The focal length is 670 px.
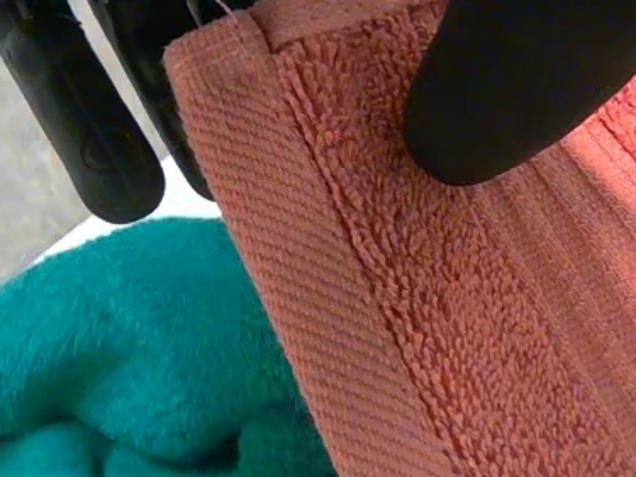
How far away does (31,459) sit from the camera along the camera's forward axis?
0.241m

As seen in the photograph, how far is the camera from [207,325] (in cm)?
20.3

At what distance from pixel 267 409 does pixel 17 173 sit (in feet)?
1.581

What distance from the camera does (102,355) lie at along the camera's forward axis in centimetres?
22.8

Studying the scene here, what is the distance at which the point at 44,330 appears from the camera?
0.229 meters

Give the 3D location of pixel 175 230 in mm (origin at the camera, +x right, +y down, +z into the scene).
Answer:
(-49, -3, 229)

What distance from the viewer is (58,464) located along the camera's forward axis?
0.225m

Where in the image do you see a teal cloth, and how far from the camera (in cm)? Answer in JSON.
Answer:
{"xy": [126, 432], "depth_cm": 23.4}

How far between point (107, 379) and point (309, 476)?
9.0 centimetres

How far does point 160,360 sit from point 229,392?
0.091 feet

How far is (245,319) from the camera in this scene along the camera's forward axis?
0.654 feet

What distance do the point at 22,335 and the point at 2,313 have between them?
14 millimetres

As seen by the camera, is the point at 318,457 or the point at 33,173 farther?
the point at 33,173

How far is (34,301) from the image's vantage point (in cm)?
23.2

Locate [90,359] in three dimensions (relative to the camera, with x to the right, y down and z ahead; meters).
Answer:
(-0.079, 0.042, 0.231)

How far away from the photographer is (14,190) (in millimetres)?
591
